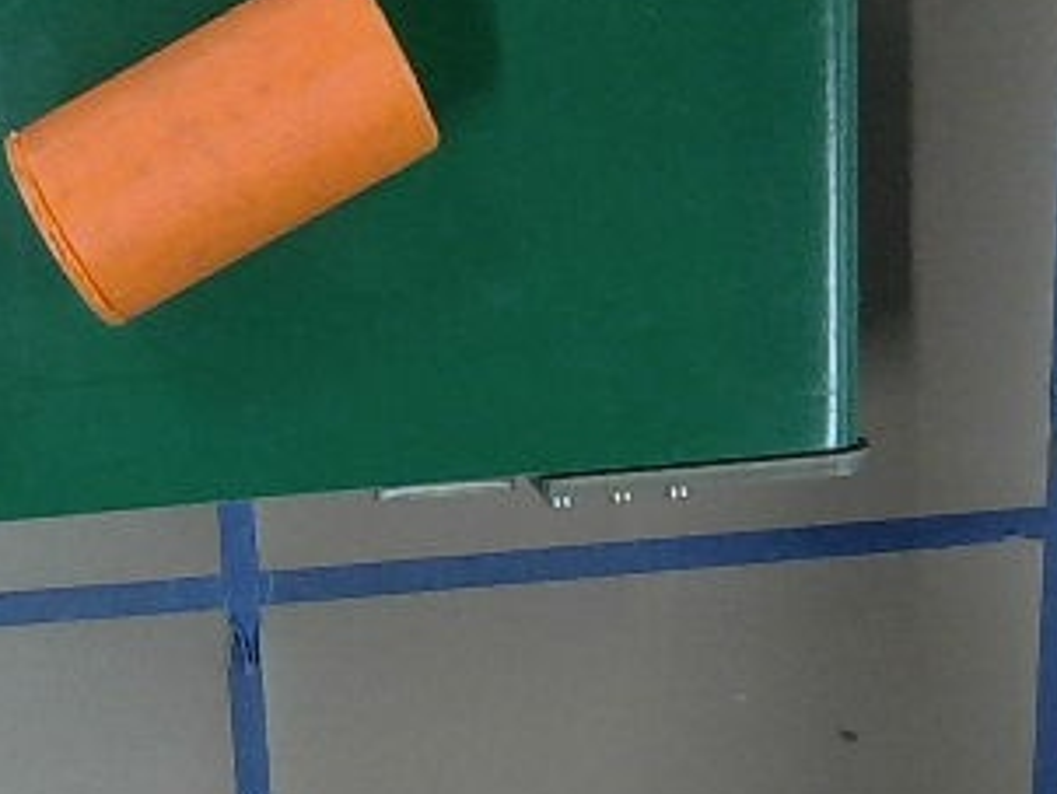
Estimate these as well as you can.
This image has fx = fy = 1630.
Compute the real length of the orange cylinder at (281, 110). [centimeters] ~8.2 cm
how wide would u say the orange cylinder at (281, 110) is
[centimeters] ~4.4 cm
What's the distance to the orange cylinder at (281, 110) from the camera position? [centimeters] ~33.2 cm
